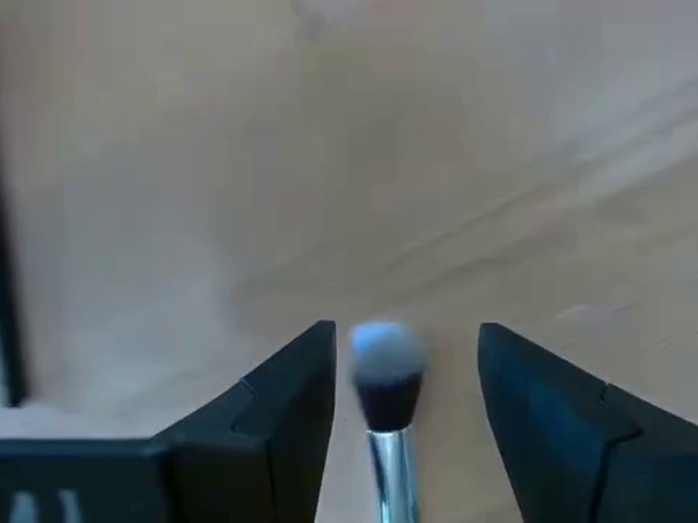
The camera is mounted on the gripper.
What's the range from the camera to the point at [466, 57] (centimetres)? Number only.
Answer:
10.0
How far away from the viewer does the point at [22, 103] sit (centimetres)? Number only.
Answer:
11.4
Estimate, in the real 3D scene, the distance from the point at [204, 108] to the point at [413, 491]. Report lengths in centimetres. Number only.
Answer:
11.1
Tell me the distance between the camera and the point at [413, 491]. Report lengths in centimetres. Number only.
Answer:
12.6
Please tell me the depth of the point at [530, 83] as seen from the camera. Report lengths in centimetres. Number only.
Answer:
9.9
